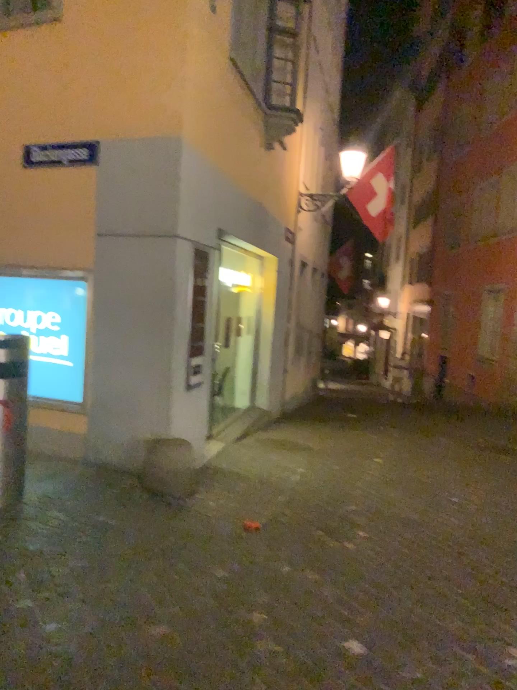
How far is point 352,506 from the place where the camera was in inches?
188

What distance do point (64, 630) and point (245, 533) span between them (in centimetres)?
158

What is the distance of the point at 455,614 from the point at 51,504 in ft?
9.16

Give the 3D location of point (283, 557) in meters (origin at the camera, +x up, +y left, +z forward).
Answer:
(-1.40, -0.16, 3.67)

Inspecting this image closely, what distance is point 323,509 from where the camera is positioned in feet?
15.3

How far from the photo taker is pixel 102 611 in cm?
287

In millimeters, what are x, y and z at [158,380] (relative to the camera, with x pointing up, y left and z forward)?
(-362, 839, 4895)

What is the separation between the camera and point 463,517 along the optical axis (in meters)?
4.68

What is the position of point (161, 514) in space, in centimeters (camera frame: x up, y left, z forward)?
(-130, 71, 424)

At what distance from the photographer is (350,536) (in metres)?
4.13

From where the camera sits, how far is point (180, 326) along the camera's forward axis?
4824 millimetres

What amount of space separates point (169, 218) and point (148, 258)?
1.29ft

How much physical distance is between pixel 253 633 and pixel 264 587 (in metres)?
0.47

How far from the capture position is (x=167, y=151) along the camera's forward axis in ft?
15.8

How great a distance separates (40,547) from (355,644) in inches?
77.1

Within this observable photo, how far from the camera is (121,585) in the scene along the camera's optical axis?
3.15m

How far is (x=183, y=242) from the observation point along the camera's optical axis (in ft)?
15.9
